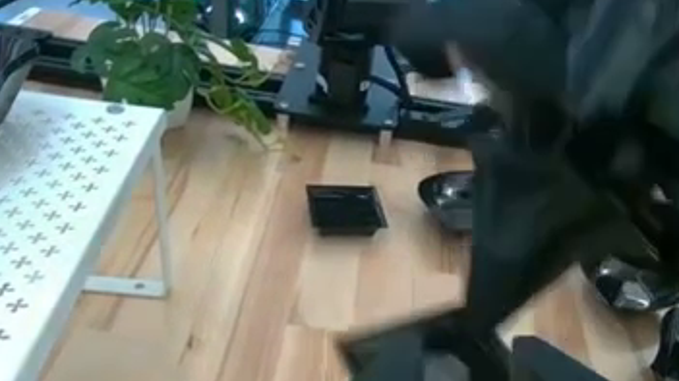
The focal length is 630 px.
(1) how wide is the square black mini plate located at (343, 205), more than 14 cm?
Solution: no
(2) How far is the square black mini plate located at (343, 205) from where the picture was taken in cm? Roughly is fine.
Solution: 53 cm
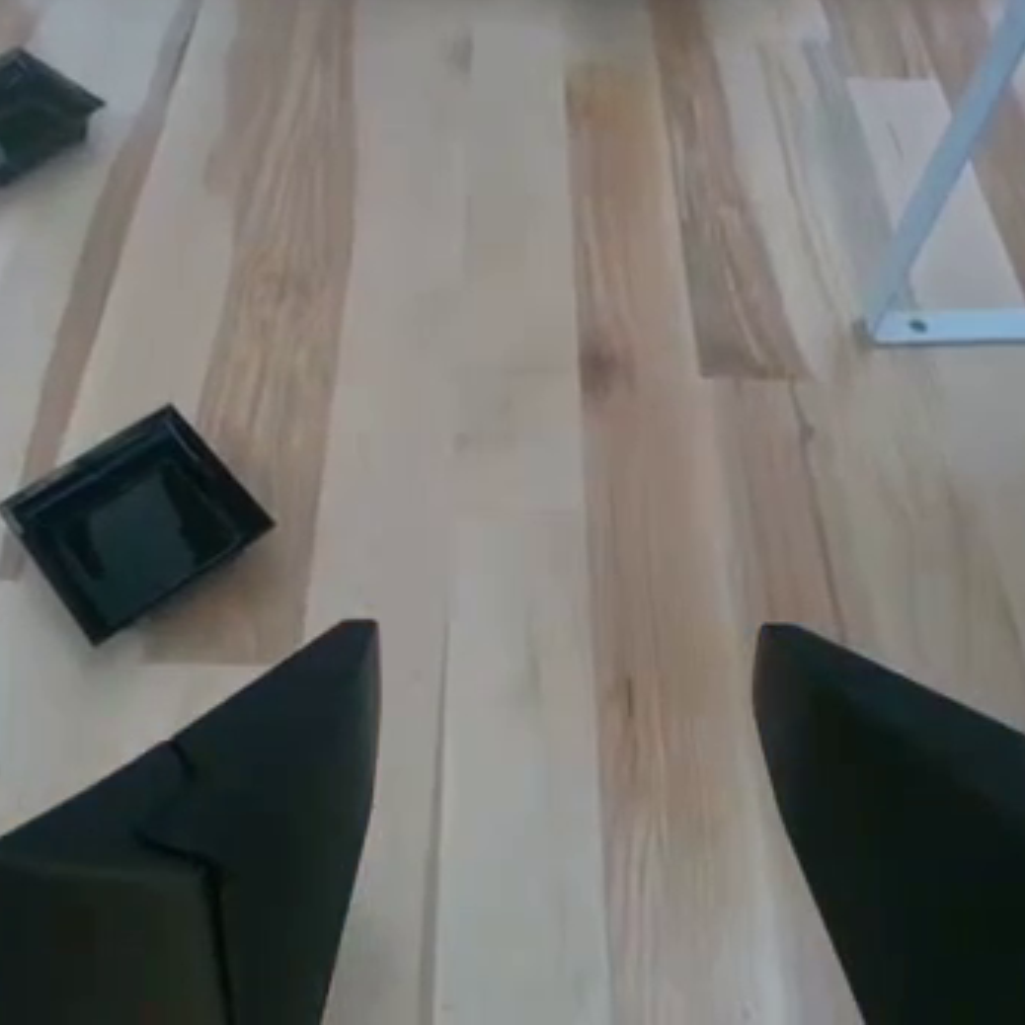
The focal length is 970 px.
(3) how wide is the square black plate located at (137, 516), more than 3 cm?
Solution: yes
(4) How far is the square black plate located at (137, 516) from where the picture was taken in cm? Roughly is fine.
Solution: 31 cm
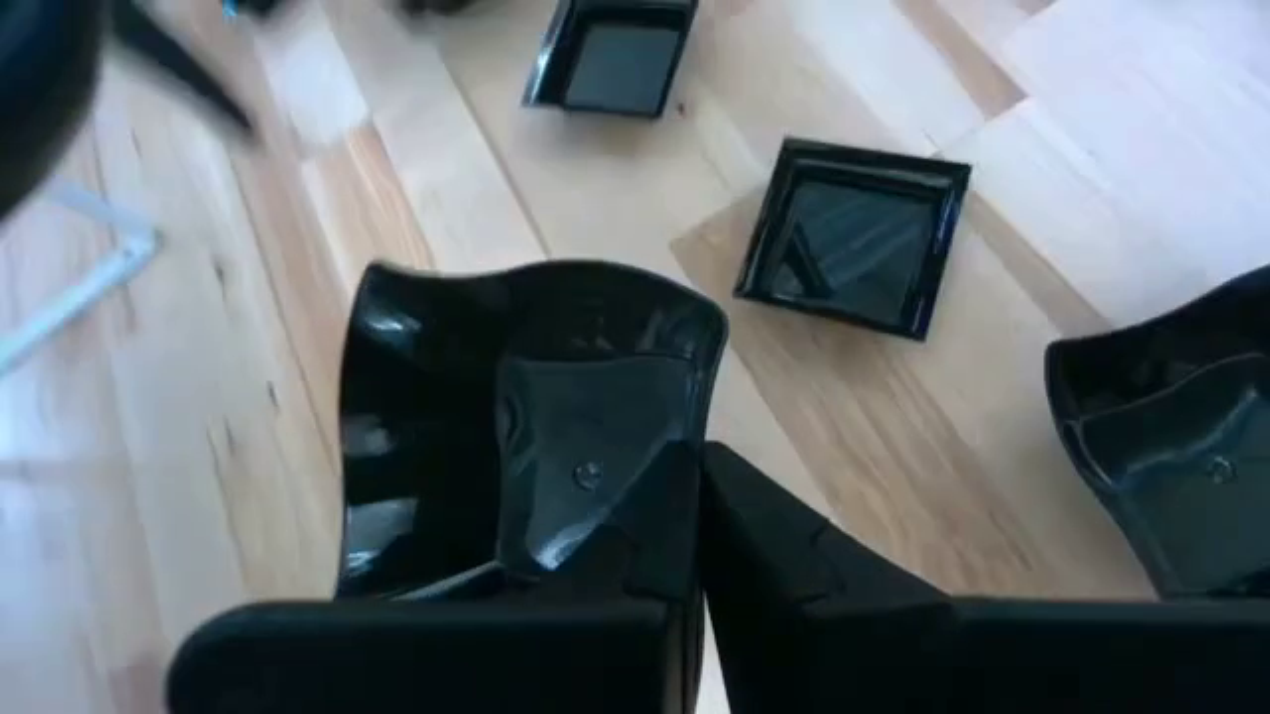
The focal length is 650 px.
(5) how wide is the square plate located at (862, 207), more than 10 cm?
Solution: no
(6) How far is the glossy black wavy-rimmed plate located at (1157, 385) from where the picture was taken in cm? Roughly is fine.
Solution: 17 cm
